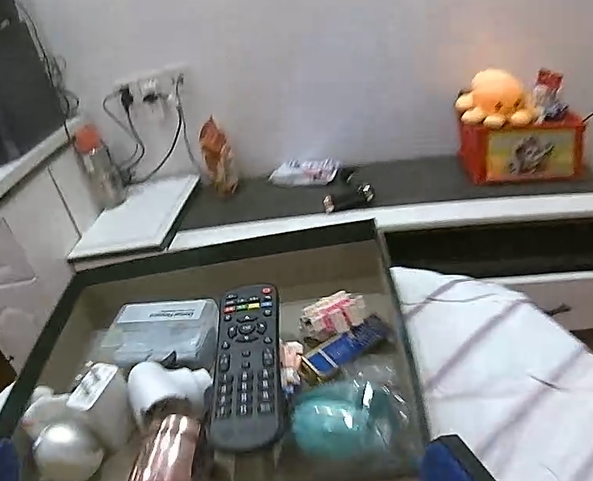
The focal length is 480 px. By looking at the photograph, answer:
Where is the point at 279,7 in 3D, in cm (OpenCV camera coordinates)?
(-2.4, -63.3, 119.6)

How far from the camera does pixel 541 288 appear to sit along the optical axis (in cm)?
106.9

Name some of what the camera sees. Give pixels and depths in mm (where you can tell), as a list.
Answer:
- remote (245, 366): 296 mm
- clear flosser box (164, 328)
- copper-coloured tube (167, 452): 246 mm
- blue pack (344, 346): 312 mm
- silver ball (63, 447): 257 mm
- white jar (164, 384): 278 mm

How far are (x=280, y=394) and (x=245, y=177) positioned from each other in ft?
4.02

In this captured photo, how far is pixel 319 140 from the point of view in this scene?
1392 mm

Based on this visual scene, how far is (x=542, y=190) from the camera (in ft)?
3.65

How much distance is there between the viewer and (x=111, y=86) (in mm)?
1332

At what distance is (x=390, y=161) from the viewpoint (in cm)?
137.9

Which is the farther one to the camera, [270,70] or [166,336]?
[270,70]

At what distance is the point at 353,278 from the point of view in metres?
0.41

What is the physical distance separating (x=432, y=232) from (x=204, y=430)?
90.2 cm

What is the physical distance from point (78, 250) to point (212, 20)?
29.18 inches

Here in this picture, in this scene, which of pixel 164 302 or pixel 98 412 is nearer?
pixel 98 412

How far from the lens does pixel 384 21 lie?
119.5cm

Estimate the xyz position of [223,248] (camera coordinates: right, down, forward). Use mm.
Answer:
(-62, 7, 409)

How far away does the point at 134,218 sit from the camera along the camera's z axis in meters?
1.30

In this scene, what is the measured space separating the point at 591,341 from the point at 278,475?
1.24 meters

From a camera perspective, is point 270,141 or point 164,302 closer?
point 164,302
